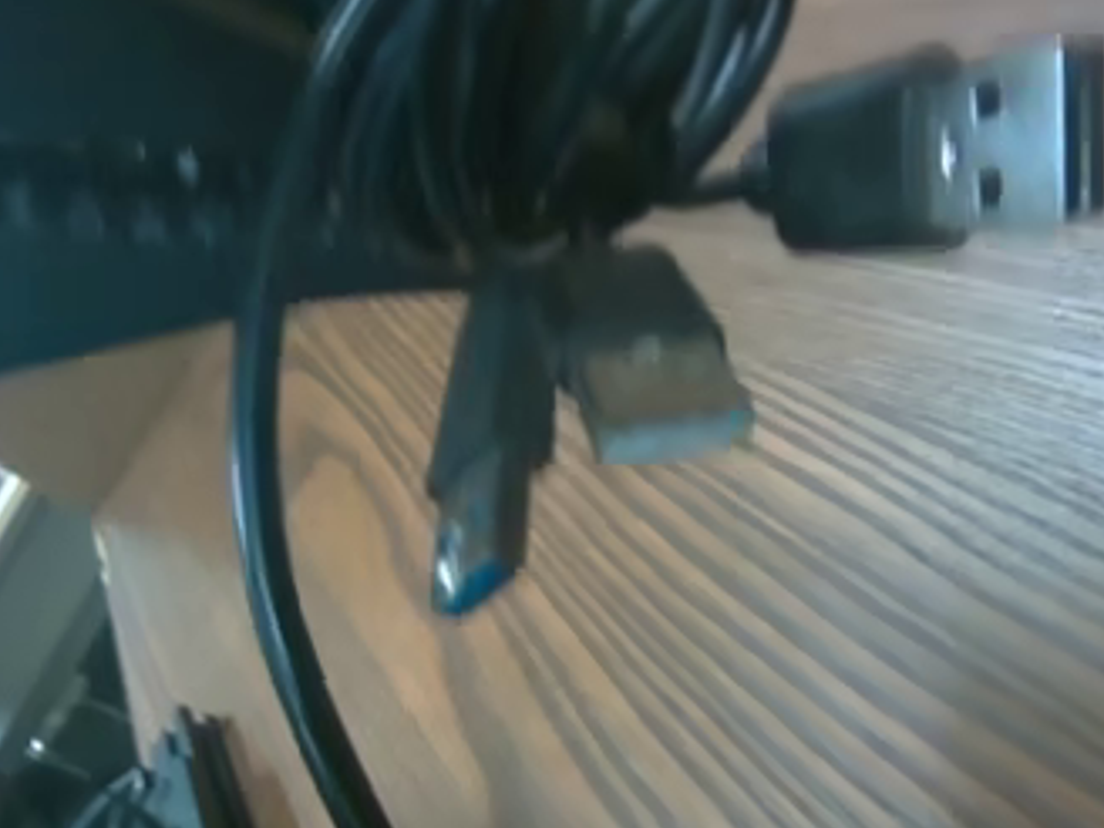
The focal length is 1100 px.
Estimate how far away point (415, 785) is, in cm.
34.3
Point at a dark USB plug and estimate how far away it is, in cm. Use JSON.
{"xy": [923, 149], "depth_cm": 8.1}
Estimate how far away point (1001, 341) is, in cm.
24.1
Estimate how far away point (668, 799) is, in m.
0.258
